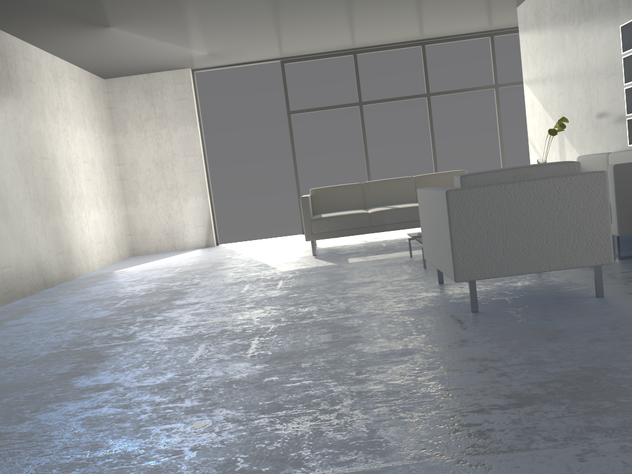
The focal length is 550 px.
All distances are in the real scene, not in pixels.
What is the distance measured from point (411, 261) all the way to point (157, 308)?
1.95 m

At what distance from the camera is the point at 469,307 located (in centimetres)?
270

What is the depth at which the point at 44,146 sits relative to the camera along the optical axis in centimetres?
571

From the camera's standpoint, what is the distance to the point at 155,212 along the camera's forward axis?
7.77 metres

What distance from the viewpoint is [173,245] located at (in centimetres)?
781

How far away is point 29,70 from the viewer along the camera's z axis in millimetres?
5590

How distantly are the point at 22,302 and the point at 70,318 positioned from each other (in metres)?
1.33

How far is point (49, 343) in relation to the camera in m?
3.07

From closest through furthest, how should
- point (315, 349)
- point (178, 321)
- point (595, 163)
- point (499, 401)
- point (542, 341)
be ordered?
point (499, 401) < point (542, 341) < point (315, 349) < point (178, 321) < point (595, 163)

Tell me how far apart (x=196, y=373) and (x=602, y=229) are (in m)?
1.93

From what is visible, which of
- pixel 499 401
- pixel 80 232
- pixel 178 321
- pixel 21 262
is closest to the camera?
pixel 499 401

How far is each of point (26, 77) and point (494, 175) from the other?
4.94m

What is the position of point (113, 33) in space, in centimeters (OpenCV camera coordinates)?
(-209, -211, 565)

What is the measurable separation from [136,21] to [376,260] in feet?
11.0

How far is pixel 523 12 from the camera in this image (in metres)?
6.42

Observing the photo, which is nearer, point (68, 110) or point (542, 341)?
point (542, 341)

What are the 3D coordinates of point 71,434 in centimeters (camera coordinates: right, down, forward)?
(-78, 63, 175)

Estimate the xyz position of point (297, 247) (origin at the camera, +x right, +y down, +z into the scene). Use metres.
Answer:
(-0.21, 0.12, 6.30)

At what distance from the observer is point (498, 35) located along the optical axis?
25.0 ft

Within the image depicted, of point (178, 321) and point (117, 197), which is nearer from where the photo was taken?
point (178, 321)

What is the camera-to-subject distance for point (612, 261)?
2.55 m

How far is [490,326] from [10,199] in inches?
176
